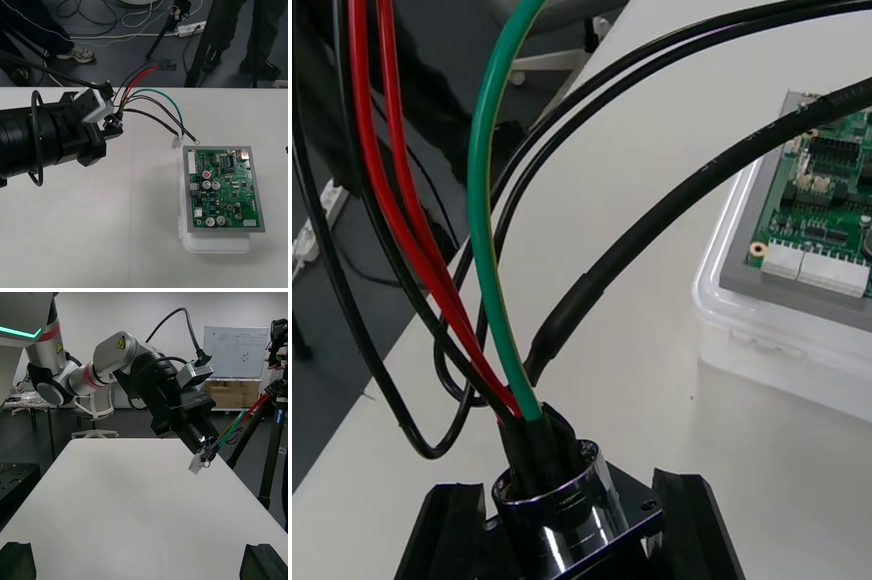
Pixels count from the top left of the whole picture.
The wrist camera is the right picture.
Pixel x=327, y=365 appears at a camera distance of 1.455 m.
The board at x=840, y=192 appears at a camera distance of 0.282 m.
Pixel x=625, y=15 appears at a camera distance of 0.673 m.
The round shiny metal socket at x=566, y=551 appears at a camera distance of 0.087 m.
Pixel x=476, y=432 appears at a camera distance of 0.403 m.
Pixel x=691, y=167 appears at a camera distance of 0.509 m.
